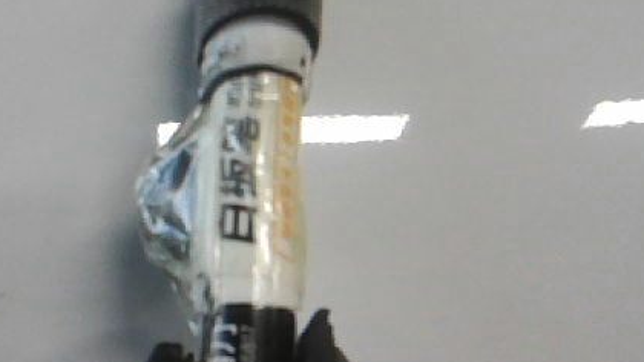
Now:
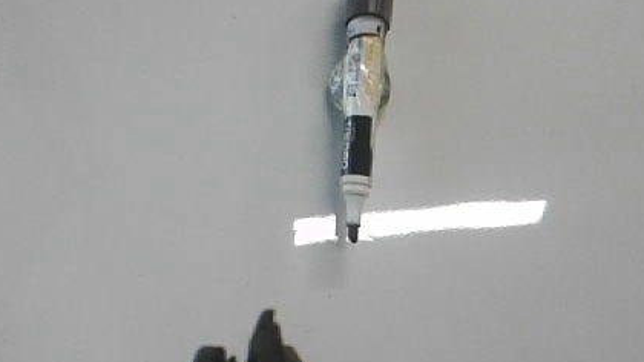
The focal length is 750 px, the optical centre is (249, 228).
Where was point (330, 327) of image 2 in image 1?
out of view
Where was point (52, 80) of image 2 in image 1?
out of view
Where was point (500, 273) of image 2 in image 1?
out of view
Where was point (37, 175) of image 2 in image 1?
out of view
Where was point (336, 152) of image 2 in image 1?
out of view
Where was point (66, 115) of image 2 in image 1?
out of view
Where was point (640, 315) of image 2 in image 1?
out of view
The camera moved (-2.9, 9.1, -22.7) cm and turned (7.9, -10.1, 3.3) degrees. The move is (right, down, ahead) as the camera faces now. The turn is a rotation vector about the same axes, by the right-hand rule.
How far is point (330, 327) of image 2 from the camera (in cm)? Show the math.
Same point in image 1: out of view, so can't triangulate
Depth by eye ≈ 36.3 cm
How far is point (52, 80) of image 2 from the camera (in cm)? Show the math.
Same point in image 1: out of view, so can't triangulate
Depth by eye ≈ 37.7 cm
